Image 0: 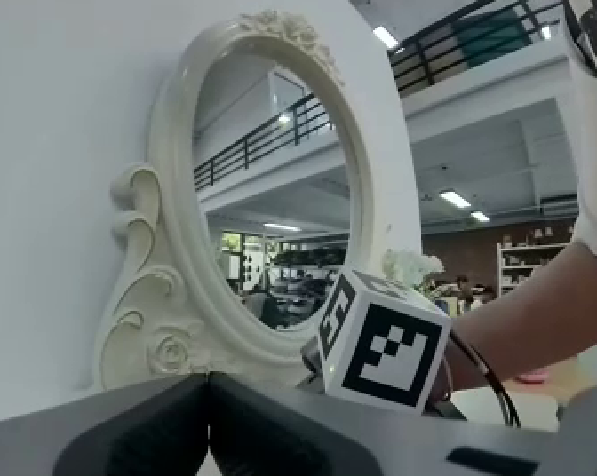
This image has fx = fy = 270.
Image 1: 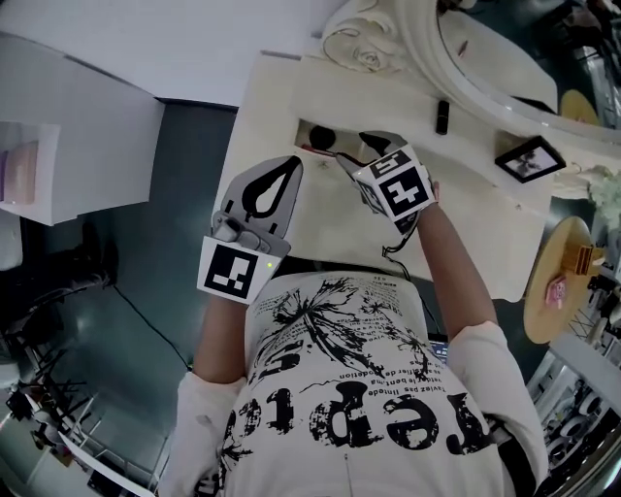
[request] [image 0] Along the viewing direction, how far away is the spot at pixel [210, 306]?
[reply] Roughly 33.8 cm
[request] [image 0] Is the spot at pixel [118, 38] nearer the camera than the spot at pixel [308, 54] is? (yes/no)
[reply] Yes
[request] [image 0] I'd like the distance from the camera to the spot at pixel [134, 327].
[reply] Roughly 27.0 cm
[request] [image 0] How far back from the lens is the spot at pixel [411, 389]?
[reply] Roughly 15.5 cm
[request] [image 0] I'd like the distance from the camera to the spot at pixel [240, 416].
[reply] Roughly 7.9 cm
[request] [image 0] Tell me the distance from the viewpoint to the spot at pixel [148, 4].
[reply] Roughly 35.9 cm
